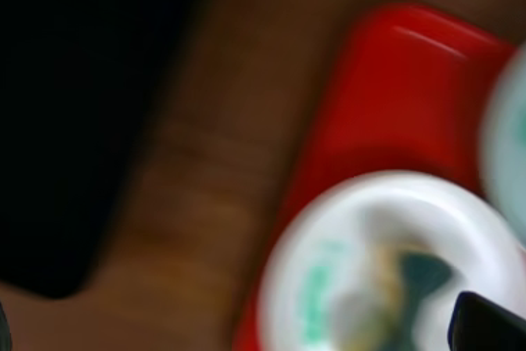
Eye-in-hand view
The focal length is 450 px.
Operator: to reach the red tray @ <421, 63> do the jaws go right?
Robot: Yes.
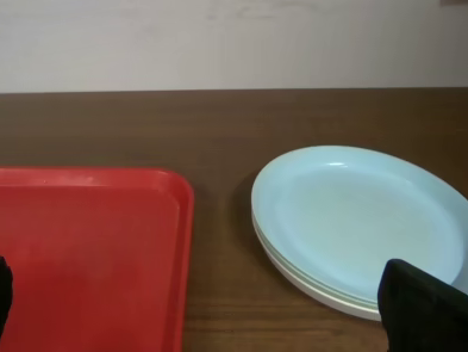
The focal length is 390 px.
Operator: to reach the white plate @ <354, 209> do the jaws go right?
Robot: Yes.
